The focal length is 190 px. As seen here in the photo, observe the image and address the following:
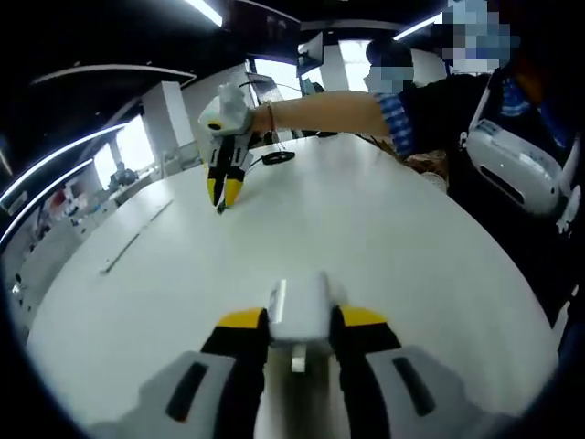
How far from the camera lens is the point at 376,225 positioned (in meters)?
0.199

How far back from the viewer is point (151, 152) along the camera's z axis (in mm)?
4003

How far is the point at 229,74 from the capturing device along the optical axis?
3981mm

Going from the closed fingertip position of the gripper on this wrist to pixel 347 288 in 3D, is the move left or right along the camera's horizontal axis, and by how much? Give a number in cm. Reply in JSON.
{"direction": "right", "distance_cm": 4.2}

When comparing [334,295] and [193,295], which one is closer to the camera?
[334,295]

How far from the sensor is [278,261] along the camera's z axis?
0.606 feet

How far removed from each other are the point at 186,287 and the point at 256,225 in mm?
121

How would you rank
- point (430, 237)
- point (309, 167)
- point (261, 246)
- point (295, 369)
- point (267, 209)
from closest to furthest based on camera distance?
point (295, 369), point (430, 237), point (261, 246), point (267, 209), point (309, 167)

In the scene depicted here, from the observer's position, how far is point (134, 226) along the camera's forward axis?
14.77 inches

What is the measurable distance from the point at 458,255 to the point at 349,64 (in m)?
5.391

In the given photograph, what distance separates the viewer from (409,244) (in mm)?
162

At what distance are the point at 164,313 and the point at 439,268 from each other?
0.856 feet

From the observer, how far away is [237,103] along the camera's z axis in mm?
258

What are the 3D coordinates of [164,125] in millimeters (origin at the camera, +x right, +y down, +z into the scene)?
(-3115, -2172, 3315)

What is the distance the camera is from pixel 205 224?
288 millimetres

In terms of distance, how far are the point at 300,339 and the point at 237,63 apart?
235.30 inches

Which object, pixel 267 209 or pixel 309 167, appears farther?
pixel 309 167

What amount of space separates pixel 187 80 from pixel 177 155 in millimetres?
2802

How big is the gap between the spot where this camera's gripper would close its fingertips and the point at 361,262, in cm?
7.0

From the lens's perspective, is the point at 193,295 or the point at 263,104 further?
the point at 263,104

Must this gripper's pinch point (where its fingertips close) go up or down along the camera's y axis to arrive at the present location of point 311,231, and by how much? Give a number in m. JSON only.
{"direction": "up", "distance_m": 0.036}

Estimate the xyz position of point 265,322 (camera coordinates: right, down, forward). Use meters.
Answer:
(-0.017, 0.055, 0.091)

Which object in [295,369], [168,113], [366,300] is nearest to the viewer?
[295,369]

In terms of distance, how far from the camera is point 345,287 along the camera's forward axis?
0.142 m

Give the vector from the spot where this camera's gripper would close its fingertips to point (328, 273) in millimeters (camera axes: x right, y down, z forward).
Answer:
(29, -4, 34)

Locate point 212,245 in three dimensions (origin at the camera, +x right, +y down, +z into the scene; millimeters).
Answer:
(-110, 35, 232)
